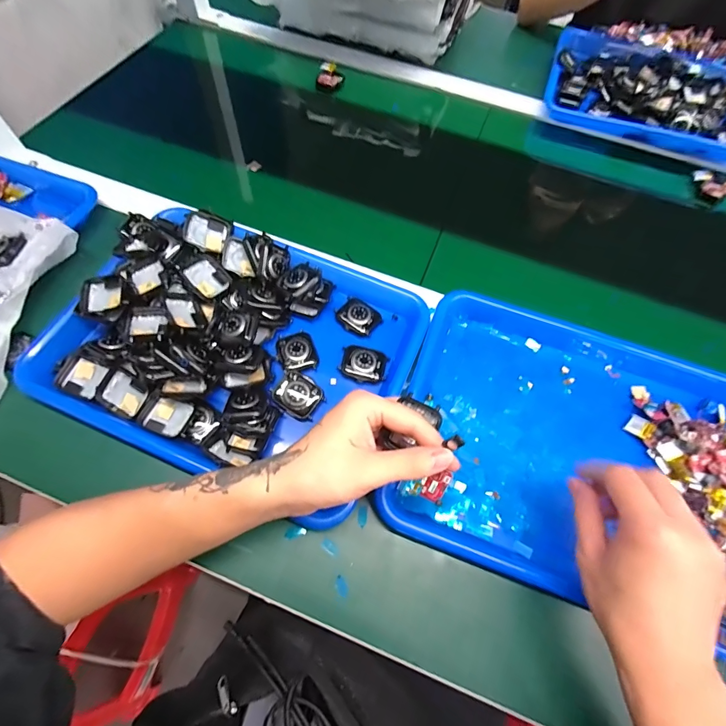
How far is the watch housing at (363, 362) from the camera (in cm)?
38.8
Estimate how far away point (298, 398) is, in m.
0.362
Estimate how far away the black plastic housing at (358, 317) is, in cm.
41.9
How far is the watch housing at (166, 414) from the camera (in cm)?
34.4
